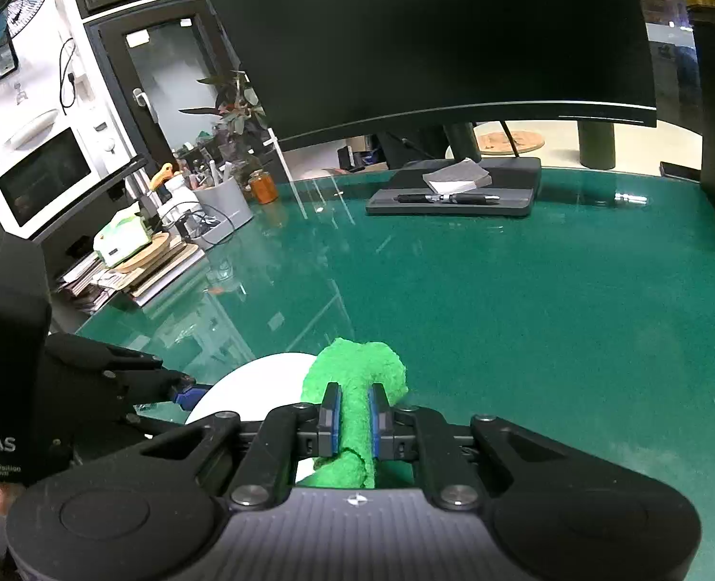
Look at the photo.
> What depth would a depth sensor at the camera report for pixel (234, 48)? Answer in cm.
43.9 cm
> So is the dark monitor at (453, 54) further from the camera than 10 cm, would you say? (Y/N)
Y
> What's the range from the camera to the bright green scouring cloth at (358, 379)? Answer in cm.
14.7 cm
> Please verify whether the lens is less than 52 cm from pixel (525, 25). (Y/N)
Y
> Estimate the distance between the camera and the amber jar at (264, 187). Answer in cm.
69.0 cm
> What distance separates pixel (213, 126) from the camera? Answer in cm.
128.3 cm
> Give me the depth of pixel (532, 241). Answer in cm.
32.6 cm
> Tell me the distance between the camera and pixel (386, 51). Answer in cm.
35.5 cm
